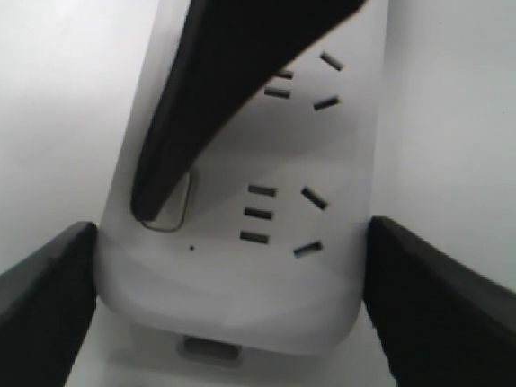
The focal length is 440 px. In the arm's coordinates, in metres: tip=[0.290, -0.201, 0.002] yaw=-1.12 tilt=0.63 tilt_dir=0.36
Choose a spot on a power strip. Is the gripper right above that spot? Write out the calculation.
Power strip: pixel (300, 289)
Going straight down, the gripper lands at: (232, 269)
Gap right in the image ~ 0.017 m
Gap up in the image ~ -0.005 m
Image right, in the arm's axes = (cos(yaw), sin(yaw)) = (cos(-1.12), sin(-1.12)) = (0.436, -0.900)
Image up, in the arm's axes = (-sin(yaw), cos(yaw)) = (0.900, 0.436)
Move = gap right * image right + gap up * image up = 0.017 * (0.436, -0.900) + (-0.005) * (0.900, 0.436) = (0.003, -0.017) m
New position = tip + move = (0.290, -0.201) + (0.003, -0.017) = (0.293, -0.218) m
Distance to move = sqrt(0.003**2 + (-0.017)**2) = 0.017 m
Lined up (within 0.02 m)? 0.017 < 0.02, so yes
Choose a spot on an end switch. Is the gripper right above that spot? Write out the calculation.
End switch: pixel (179, 215)
Going straight down, the gripper lands at: (232, 269)
Gap right in the image ~ -0.014 m
Gap up in the image ~ 0.013 m
Image right, in the arm's axes = (cos(yaw), sin(yaw)) = (cos(-1.12), sin(-1.12)) = (0.436, -0.900)
Image up, in the arm's axes = (-sin(yaw), cos(yaw)) = (0.900, 0.436)
Move = gap right * image right + gap up * image up = -0.014 * (0.436, -0.900) + 0.013 * (0.900, 0.436) = (0.006, 0.018) m
New position = tip + move = (0.290, -0.201) + (0.006, 0.018) = (0.296, -0.183) m
Distance to move = sqrt(0.006**2 + 0.018**2) = 0.019 m
Lined up (within 0.02 m)? 0.019 < 0.02, so yes
